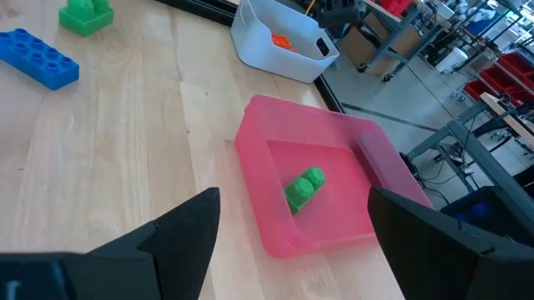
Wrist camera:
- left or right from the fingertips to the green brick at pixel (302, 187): right
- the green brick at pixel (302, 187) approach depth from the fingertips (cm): 17.1
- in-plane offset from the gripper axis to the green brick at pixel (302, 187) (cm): right: 2.8; down: 8.7
